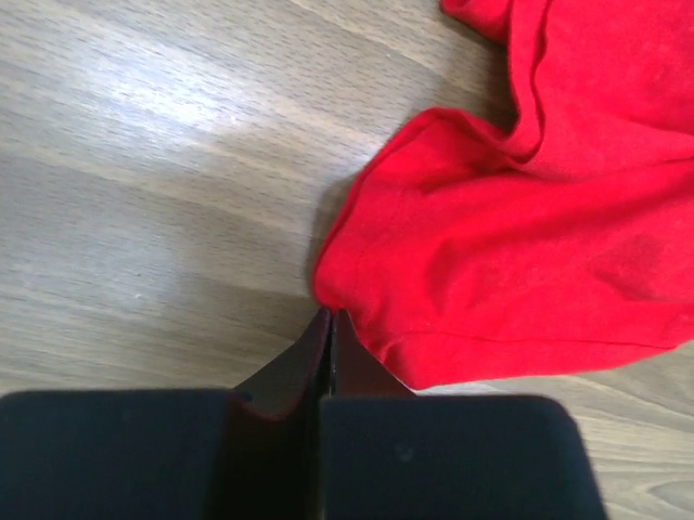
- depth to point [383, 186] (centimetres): 14
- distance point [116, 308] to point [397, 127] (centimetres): 11
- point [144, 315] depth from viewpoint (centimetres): 14
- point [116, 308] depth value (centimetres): 13
